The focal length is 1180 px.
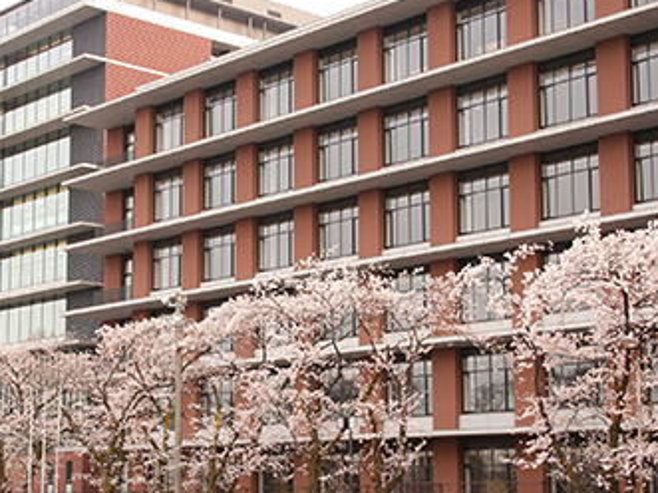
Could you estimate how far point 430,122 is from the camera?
218 ft

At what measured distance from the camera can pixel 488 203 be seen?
212ft

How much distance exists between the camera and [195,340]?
66083 mm

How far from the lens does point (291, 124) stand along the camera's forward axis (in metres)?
73.0

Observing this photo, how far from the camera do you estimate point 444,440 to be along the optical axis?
63744 mm

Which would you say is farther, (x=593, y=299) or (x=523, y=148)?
(x=523, y=148)

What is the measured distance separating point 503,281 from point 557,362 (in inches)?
536

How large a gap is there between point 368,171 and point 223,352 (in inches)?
540

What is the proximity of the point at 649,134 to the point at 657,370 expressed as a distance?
11951 mm

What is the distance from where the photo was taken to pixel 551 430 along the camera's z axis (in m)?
47.7

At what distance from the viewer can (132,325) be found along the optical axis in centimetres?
7405

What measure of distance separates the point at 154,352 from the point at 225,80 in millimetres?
20106

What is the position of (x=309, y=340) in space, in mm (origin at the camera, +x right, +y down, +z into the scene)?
(-1028, 4862, 60564)

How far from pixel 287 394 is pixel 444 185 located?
574 inches

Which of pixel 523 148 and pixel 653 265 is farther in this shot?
pixel 523 148

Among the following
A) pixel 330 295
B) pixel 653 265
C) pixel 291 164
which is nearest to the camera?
pixel 653 265

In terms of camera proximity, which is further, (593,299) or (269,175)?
(269,175)

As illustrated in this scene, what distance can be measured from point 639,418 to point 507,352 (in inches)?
668

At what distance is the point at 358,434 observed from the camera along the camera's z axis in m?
65.2

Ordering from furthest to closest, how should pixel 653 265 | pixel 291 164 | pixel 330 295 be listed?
pixel 291 164 → pixel 330 295 → pixel 653 265

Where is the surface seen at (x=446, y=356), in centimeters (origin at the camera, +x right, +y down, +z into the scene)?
(629, 595, 6388)

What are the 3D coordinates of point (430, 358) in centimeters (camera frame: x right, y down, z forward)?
(554, 616, 6498)

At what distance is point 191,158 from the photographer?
7949 cm
